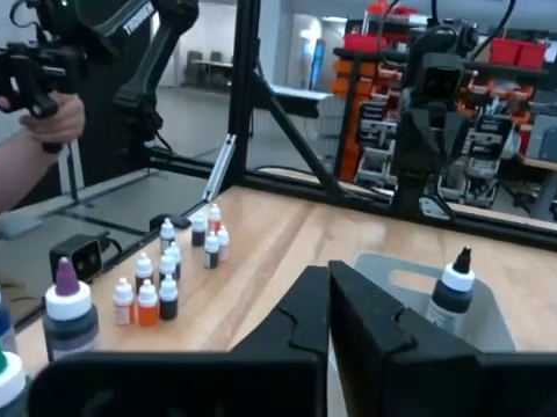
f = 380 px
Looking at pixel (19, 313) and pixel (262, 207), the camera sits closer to pixel (19, 313).
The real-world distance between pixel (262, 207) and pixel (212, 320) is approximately 33.5 cm.
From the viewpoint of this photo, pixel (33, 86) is 46.0 cm away.
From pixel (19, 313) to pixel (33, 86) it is 26.5 cm.
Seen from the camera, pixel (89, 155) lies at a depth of 262.1 cm.
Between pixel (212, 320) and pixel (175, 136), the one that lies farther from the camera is pixel (175, 136).
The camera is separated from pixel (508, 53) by 193.8 cm.
